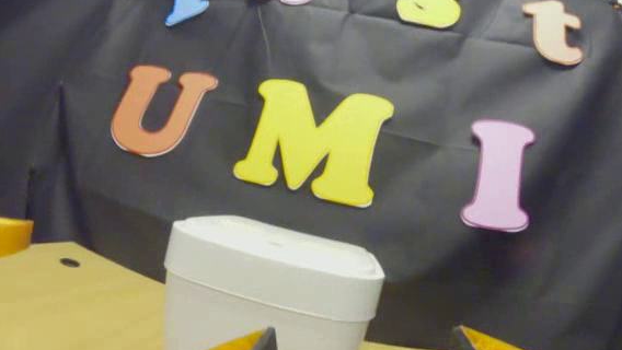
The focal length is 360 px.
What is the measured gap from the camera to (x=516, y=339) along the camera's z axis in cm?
64.7

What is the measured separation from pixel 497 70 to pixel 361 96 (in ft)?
1.23

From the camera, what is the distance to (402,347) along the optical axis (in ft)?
2.32

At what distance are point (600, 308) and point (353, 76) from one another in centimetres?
93.2

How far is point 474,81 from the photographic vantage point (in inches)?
31.57

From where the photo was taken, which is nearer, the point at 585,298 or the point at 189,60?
the point at 585,298

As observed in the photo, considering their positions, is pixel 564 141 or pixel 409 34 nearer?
pixel 564 141

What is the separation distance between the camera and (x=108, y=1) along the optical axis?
961 millimetres

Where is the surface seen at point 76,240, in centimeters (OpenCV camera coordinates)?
(-74.6, 21.7, 89.7)

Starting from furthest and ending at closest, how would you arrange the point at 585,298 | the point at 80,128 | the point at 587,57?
the point at 80,128, the point at 587,57, the point at 585,298

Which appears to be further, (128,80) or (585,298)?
(128,80)

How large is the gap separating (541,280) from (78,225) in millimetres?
1288

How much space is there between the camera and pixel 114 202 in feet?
2.86

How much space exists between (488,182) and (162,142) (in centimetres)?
83.1

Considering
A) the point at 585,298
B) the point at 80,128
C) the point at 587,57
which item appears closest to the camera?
the point at 585,298

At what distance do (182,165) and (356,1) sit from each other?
2.336ft

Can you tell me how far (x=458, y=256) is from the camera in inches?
28.07

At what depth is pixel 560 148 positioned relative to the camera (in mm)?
692

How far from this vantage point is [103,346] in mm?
437

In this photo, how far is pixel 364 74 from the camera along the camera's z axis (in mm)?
854

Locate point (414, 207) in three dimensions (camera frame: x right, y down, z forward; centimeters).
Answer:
(23.0, 8.2, 75.9)

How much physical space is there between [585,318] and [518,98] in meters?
0.67

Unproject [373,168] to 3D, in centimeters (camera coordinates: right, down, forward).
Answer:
(14.4, -1.6, 80.2)
